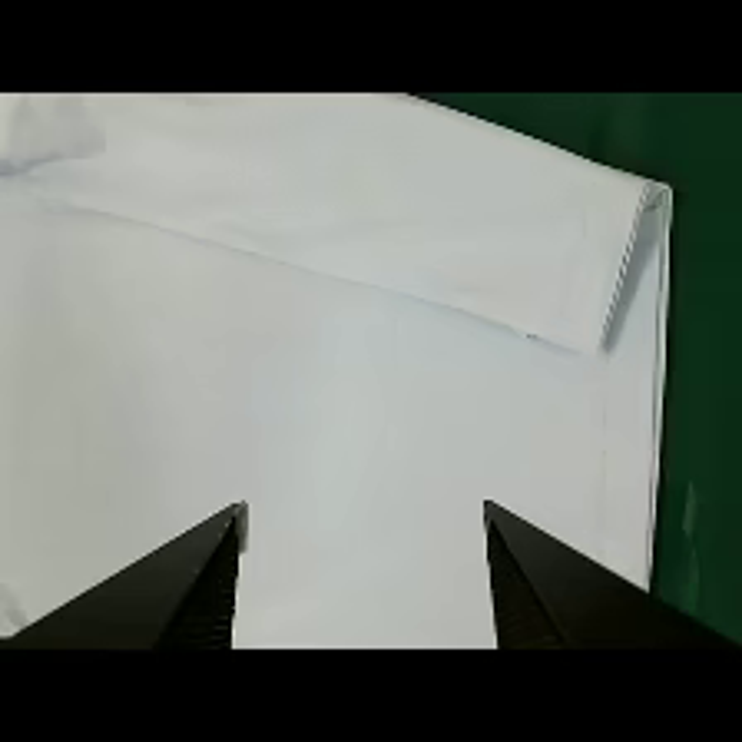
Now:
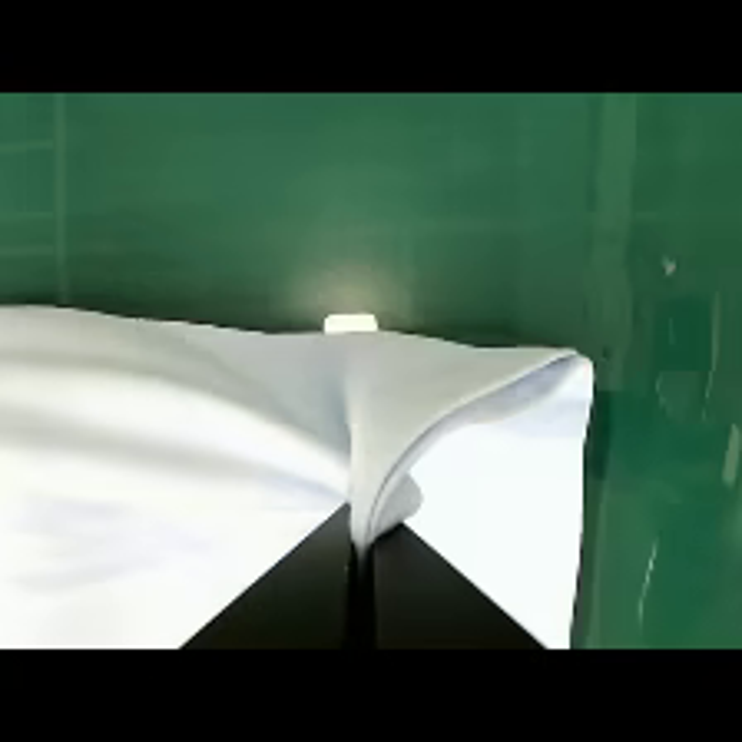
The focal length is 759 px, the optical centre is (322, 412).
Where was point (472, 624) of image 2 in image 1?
on the gripper
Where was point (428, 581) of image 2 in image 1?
on the gripper
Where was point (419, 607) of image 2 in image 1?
on the gripper
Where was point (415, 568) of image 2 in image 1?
on the gripper
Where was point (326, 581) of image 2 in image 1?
on the gripper
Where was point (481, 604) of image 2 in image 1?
on the gripper
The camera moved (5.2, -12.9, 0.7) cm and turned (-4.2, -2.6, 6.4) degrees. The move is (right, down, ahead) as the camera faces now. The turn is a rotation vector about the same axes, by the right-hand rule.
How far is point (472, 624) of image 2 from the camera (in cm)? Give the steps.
Match in image 1: it moves with the camera, so can't triangulate
Depth ≈ 10.9 cm
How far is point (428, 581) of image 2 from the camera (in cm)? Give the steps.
Match in image 1: it moves with the camera, so can't triangulate
Depth ≈ 12.4 cm
